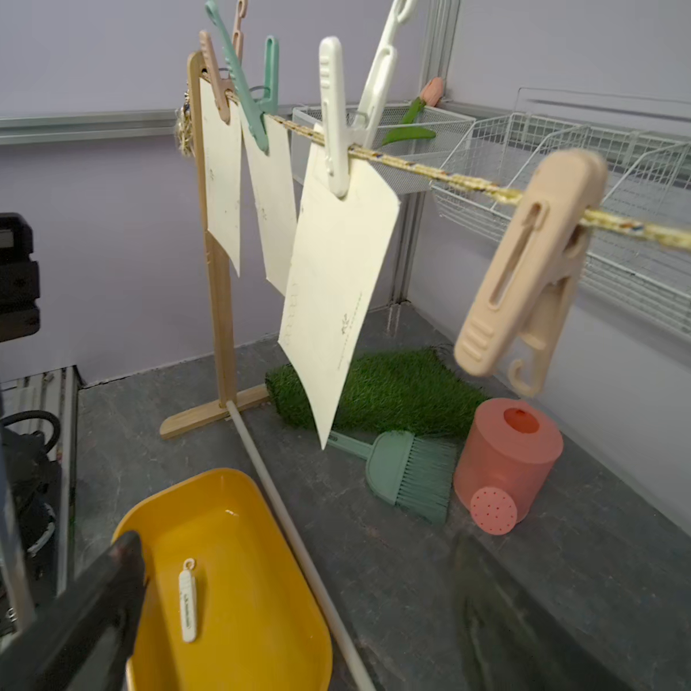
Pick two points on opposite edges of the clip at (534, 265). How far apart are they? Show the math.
Actual span ≈ 2.2 cm
Opposite edges: (496, 252), (578, 281)
Span in pixels = √((578 − 496)² + (281 − 252)²) = 87 px
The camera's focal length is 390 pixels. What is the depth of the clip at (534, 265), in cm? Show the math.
Depth = focal length × actual span ÷ span in pixels = 390 × 2.2 ÷ 87 = 9.9 cm
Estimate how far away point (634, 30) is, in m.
0.446
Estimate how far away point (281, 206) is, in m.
0.280
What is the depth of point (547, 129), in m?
0.550
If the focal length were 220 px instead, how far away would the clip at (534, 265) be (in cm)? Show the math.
Depth = focal length × actual span ÷ span in pixels = 220 × 2.2 ÷ 87 = 5.6 cm
